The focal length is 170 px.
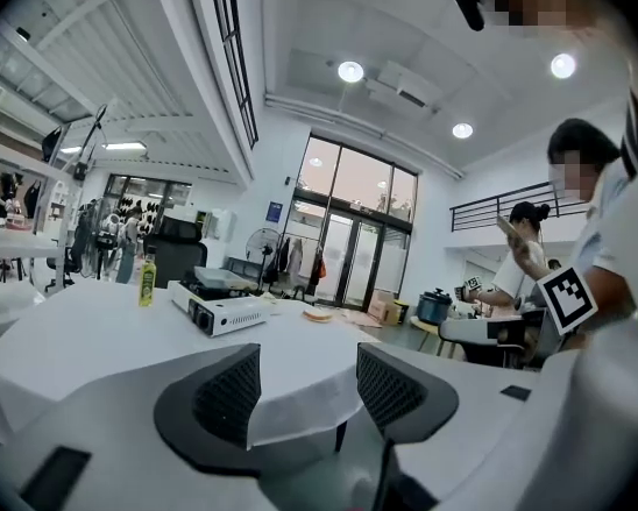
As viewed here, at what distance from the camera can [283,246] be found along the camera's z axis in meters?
3.938

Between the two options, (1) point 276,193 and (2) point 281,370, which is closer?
(2) point 281,370

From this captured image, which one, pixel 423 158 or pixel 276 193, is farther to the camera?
pixel 423 158

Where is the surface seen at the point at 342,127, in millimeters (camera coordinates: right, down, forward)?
(702, -3593, 4295)

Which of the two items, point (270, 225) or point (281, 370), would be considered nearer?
point (281, 370)

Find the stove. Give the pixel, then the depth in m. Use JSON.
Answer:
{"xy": [221, 310], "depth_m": 0.455}

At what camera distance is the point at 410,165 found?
4789 millimetres

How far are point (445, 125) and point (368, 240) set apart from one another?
4.133 metres

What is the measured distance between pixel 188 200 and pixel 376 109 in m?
5.517

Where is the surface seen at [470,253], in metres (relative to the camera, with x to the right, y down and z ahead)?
(5.316, -0.087, 5.125)

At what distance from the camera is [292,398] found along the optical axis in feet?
1.041

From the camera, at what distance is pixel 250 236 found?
367.2 centimetres

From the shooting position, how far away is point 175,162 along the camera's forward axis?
332.5 cm

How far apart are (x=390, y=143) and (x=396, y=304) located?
454.3 centimetres

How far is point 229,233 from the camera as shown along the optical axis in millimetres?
3617

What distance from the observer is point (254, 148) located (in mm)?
3896

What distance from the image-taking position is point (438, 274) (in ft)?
15.921

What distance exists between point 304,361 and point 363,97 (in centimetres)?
584.5
